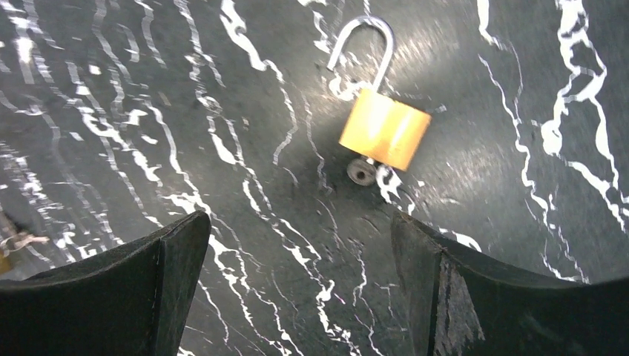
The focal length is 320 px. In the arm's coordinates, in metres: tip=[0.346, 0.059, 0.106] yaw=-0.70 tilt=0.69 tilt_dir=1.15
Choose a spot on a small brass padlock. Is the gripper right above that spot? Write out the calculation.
Small brass padlock: pixel (385, 129)
Going straight down, the gripper lands at: (330, 179)
Error right in the picture ≈ 0.039 m
Error up in the picture ≈ 0.038 m
Picture right, in the arm's axes = (cos(yaw), sin(yaw)) = (cos(-0.70), sin(-0.70)) = (0.765, -0.644)
Picture up, in the arm's axes = (-sin(yaw), cos(yaw)) = (0.644, 0.765)
Move = error right · picture right + error up · picture up = 0.039 · (0.765, -0.644) + 0.038 · (0.644, 0.765) = (0.054, 0.004) m
Target = tip + move = (0.346, 0.059) + (0.054, 0.004) = (0.400, 0.063) m
Distance to move = √(0.054² + 0.004²) = 0.054 m
Lined up (within 0.02 m)? 0.054 ≥ 0.02, so no
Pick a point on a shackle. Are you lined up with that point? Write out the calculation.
Shackle: pixel (372, 21)
Going straight down, the gripper lands at: (330, 179)
Error right in the picture ≈ 0.028 m
Error up in the picture ≈ 0.106 m
Picture right, in the arm's axes = (cos(yaw), sin(yaw)) = (cos(-0.70), sin(-0.70)) = (0.765, -0.644)
Picture up, in the arm's axes = (-sin(yaw), cos(yaw)) = (0.644, 0.765)
Move = error right · picture right + error up · picture up = 0.028 · (0.765, -0.644) + 0.106 · (0.644, 0.765) = (0.090, 0.063) m
Target = tip + move = (0.346, 0.059) + (0.090, 0.063) = (0.436, 0.122) m
Distance to move = √(0.090² + 0.063²) = 0.110 m
Lined up (within 0.02 m)? 0.110 ≥ 0.02, so no
